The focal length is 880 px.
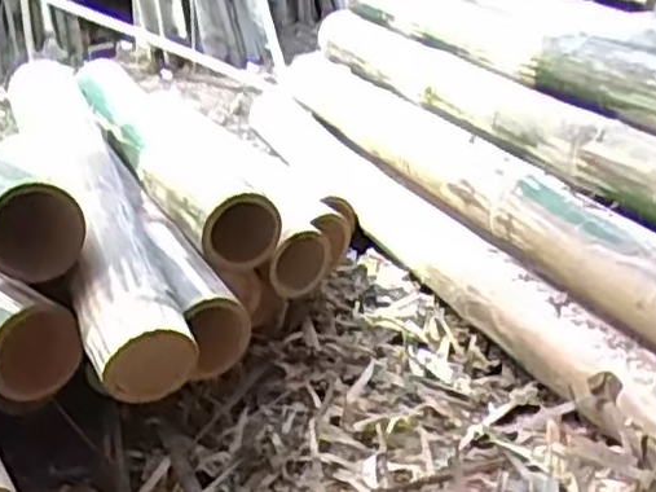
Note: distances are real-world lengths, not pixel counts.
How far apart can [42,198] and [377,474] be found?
1.478 feet

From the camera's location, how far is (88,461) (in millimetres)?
991

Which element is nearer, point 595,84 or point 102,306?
point 102,306

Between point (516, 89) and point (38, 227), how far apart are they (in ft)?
2.555

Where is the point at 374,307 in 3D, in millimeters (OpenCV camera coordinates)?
(69, 91, 1301)

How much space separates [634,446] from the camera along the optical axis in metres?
0.910

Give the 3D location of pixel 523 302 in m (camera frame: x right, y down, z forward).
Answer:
(0.246, 0.071, 1.101)

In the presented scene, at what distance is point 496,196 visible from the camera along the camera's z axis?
1228 millimetres

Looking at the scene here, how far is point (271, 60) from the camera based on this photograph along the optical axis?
2.641m

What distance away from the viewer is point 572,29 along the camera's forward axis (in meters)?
1.349

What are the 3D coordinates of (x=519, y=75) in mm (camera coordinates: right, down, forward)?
(301, -268, 1374)

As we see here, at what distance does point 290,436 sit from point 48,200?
1.251ft

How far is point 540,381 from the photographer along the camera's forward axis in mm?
1114

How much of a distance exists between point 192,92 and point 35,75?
4.133ft

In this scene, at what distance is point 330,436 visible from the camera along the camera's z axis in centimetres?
100.8

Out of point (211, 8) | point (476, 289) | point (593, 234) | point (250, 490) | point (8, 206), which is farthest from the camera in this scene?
point (211, 8)

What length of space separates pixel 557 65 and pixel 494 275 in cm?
37.3

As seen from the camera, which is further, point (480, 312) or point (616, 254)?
point (480, 312)

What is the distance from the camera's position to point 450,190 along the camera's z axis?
4.397 ft

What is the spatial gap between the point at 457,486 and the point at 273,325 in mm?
438

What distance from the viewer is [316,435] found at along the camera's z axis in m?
1.010

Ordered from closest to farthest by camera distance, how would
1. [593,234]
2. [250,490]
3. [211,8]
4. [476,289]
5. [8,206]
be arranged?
[8,206] < [250,490] < [593,234] < [476,289] < [211,8]

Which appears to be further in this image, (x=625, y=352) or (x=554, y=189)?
(x=554, y=189)
